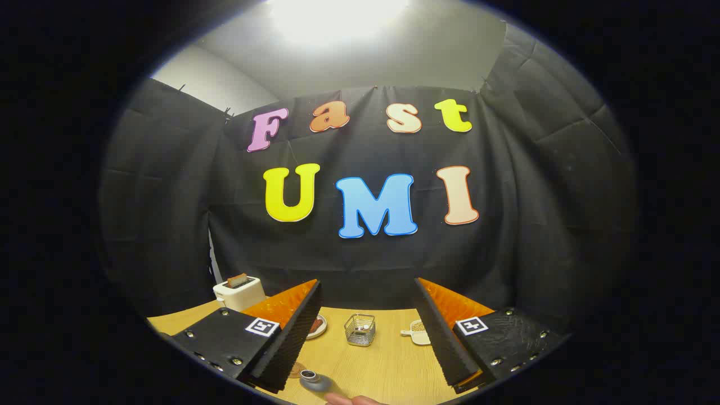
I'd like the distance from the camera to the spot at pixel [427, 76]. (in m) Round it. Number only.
1.38
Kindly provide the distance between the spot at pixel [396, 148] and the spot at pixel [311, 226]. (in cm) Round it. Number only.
56
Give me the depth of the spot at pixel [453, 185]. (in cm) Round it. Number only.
75
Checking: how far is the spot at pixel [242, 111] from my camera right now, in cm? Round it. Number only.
128
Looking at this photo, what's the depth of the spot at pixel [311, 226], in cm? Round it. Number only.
80
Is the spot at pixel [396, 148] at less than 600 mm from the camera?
No.
